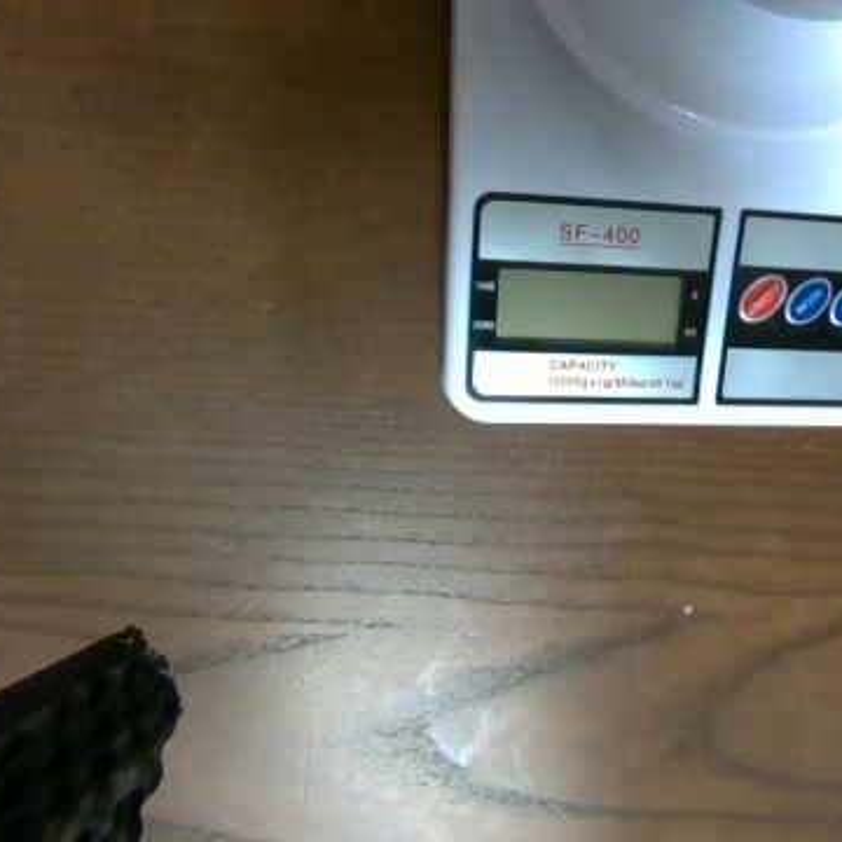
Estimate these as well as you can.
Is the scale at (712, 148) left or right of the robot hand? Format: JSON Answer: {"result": "right"}
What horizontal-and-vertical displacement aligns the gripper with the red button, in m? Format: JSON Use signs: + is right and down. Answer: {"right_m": 0.067, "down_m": -0.009}
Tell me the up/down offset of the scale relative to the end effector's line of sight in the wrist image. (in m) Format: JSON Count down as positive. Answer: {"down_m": -0.048}
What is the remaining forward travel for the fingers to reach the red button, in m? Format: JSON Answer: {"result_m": 0.141}
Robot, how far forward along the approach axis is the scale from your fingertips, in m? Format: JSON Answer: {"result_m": 0.145}
